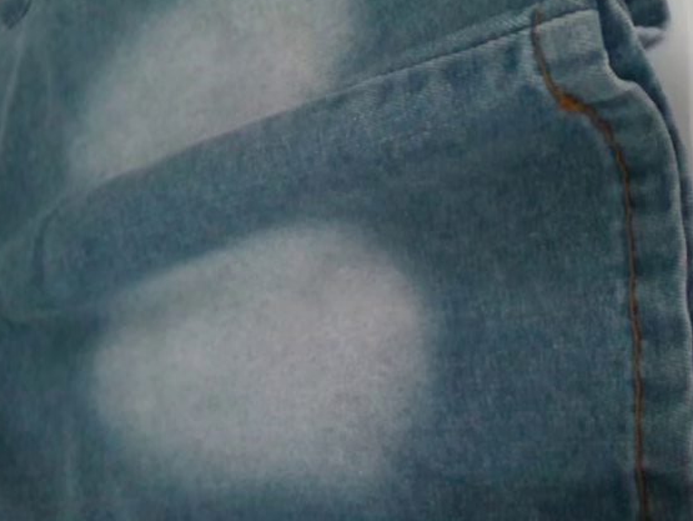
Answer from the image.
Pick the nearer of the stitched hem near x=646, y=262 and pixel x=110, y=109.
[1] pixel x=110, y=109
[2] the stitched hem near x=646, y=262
[2]
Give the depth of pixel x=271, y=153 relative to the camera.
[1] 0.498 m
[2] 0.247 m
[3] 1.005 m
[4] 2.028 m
[2]
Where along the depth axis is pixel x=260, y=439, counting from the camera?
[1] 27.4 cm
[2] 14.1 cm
[1]
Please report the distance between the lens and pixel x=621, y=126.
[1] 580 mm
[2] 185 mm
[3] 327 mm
[2]
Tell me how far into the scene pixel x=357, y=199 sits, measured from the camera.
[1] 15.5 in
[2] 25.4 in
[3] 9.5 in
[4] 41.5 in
[3]
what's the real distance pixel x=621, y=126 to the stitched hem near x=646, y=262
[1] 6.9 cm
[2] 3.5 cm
[2]
